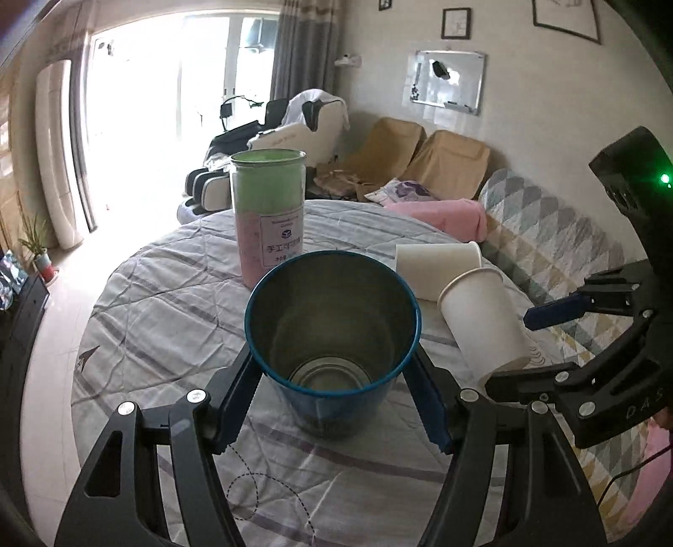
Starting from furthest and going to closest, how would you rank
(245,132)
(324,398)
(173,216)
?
1. (173,216)
2. (245,132)
3. (324,398)

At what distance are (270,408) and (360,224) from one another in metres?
0.307

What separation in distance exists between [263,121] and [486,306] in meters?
2.363

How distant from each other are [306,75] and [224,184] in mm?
1538

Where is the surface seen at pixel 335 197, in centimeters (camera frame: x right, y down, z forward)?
(3.4, -53.3, 168.3)

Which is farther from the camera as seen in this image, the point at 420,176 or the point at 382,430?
the point at 420,176

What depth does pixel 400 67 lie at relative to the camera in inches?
57.88

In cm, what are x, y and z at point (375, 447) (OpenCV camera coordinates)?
(2.9, 11.1, 14.2)

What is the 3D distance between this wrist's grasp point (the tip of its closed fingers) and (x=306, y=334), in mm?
15

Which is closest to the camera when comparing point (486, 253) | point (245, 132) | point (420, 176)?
point (486, 253)

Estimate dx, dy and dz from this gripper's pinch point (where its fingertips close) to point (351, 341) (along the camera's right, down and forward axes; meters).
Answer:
(0.012, 0.001, 0.010)

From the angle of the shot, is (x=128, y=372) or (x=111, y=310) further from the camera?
(x=111, y=310)

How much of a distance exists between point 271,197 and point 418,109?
1857mm

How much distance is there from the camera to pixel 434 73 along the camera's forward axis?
1.207m

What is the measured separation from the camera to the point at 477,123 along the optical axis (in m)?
1.153

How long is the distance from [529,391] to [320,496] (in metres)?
0.128

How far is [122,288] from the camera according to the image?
0.739ft

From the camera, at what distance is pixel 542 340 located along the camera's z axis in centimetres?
22.5

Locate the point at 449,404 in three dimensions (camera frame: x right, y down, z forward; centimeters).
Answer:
(3.8, 4.1, 6.9)

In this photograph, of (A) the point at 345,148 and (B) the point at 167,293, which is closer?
(B) the point at 167,293

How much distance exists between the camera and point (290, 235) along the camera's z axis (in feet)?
0.746

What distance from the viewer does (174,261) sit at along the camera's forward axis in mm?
274

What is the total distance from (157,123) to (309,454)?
321.2cm

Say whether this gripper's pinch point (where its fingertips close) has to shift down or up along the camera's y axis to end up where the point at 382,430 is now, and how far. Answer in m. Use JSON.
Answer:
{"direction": "down", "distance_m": 0.070}

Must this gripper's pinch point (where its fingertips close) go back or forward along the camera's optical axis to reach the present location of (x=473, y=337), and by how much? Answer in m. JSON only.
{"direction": "forward", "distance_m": 0.049}

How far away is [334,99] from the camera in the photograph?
1.669 m

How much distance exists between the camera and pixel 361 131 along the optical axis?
2.120 m
